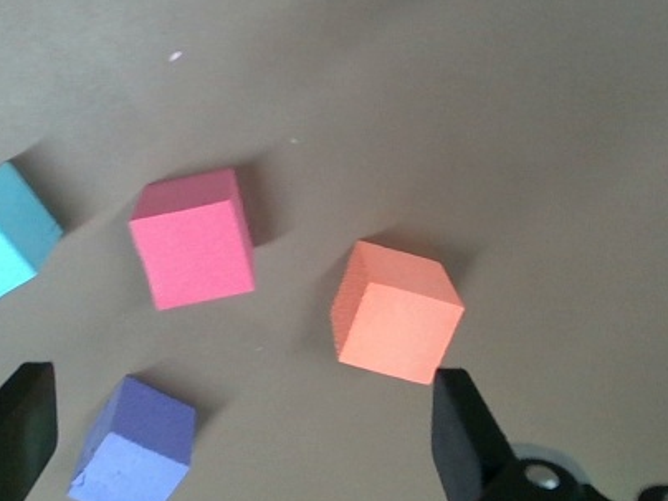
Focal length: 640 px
### How far is it, along the gripper's heading, from the fingertips to the orange block located at 397,308? I need it in cm.
The orange block located at 397,308 lies ahead of the gripper tips, along the gripper axis, by 22.3 cm.

### Please report the left/right offset of the orange block located at 397,308 from the gripper. I need it in cm.
The lateral offset of the orange block located at 397,308 from the gripper fingertips is 7.8 cm right.

### Which way is the pink block located at 187,222 from the gripper, left or right?
To reach the pink block located at 187,222, the hand has to go left.

### Say whether I should move up or down, in my camera's view, to point at the purple block located at 136,457.
For the jaws to point directly at the purple block located at 136,457, the camera frame direction is down.

### how much further does the gripper need to advance to be level with the pink block located at 187,222
I need it in cm.
The axial distance from the jaws to the pink block located at 187,222 is 20.3 cm.

### what depth is the purple block located at 136,457 at
I need it in cm.
Seen from the camera, the purple block located at 136,457 lies at a depth of 41.6 cm.

### From the hand camera, give the pink block located at 187,222's vertical offset from the gripper centerline. I need it in cm.
Looking through the wrist camera, the vertical separation between the gripper's forward line and the pink block located at 187,222 is 0.9 cm up.

